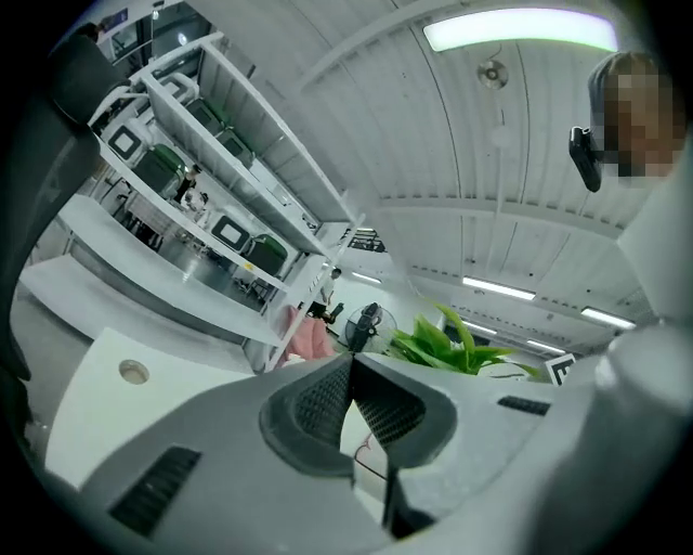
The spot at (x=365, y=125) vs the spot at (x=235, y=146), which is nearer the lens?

the spot at (x=235, y=146)

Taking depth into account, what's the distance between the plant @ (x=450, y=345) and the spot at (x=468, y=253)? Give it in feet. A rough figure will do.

approximately 10 feet

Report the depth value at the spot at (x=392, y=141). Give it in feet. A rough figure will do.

approximately 5 feet

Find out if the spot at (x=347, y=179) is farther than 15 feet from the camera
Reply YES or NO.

NO

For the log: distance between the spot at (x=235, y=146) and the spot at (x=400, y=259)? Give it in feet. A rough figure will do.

approximately 11 feet

